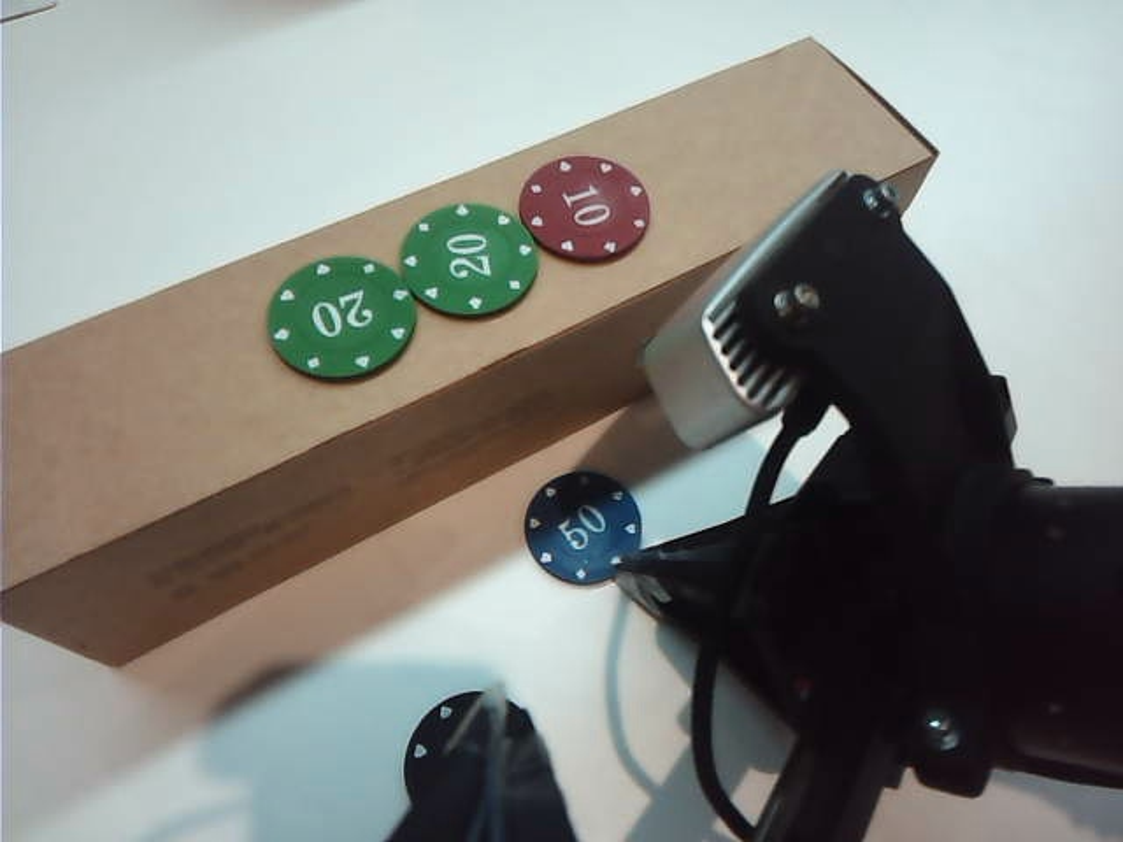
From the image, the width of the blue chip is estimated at 3.9cm.
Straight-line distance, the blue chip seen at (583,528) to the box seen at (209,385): 12.1cm.
